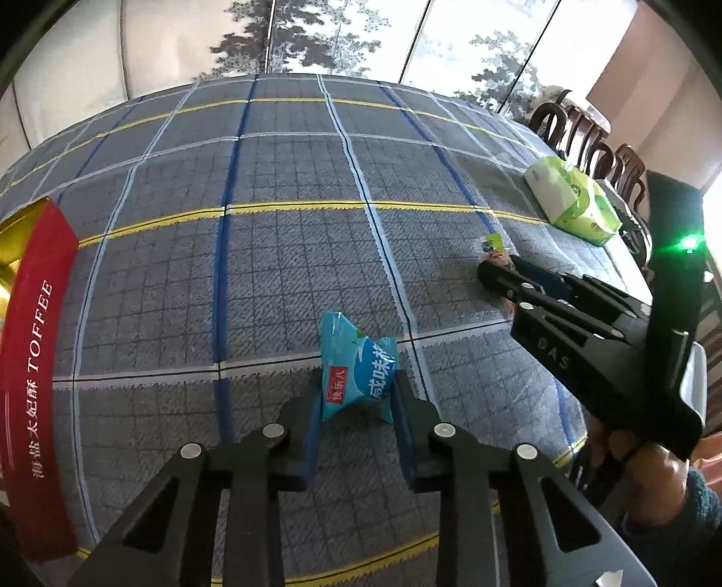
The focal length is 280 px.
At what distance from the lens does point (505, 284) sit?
0.161 metres

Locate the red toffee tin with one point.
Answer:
(38, 361)

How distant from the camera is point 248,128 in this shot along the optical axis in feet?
0.734

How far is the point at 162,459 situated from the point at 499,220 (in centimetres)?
30.8

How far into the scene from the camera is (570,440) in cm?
14.1

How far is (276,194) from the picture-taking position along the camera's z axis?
18.3 cm

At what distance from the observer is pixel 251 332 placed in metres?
0.134

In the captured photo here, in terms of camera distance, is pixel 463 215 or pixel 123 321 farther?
pixel 463 215

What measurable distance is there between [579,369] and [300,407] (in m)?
0.112

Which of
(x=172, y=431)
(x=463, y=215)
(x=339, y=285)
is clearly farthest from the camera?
(x=463, y=215)

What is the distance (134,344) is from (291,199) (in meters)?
0.141

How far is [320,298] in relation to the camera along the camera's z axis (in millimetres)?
153

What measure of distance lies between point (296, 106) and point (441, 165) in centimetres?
18.7

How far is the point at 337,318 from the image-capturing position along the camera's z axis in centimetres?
11.2

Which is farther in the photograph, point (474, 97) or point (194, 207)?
point (474, 97)

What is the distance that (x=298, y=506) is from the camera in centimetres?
9.9

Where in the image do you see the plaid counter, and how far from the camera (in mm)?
[289,253], 161 mm

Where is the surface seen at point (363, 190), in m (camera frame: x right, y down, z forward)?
(0.003, -0.091, 0.205)

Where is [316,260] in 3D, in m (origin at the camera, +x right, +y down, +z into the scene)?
(-0.026, -0.028, 0.164)

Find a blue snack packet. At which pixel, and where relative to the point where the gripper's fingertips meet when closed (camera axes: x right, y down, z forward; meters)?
[354,368], offset (-0.002, -0.011, -0.027)
